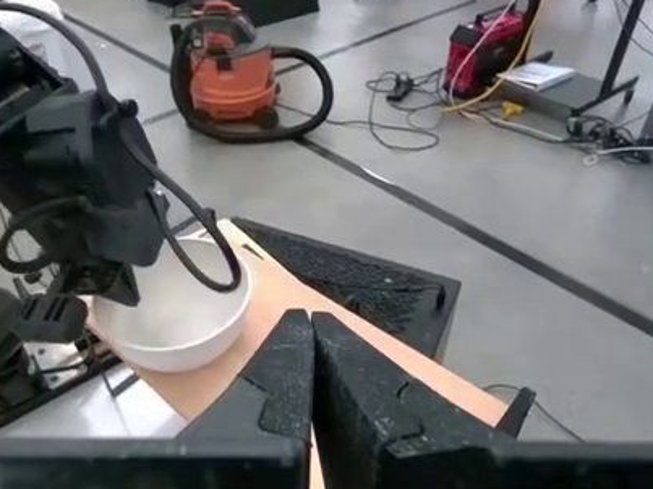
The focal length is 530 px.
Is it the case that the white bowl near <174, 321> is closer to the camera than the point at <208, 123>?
Yep.
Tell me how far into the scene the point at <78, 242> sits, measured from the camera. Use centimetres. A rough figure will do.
40 centimetres.
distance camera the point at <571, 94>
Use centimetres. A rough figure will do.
302 centimetres.
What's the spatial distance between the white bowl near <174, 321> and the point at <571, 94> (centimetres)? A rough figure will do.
302 centimetres.
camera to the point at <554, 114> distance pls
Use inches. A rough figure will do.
118 inches.
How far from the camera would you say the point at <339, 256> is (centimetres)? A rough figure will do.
126 centimetres.
